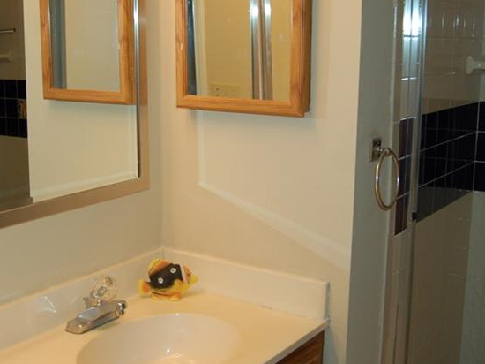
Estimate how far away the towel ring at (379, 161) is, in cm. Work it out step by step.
Opposite edges: (380, 139), (383, 211)
True size ≈ 19.2 cm
Size in pixels = √((383 − 380)² + (211 − 139)²) = 72 px
Focal length ≈ 680 px
Depth = focal length × true size / size in pixels = 680 × 19.2 / 72 = 181.3 cm
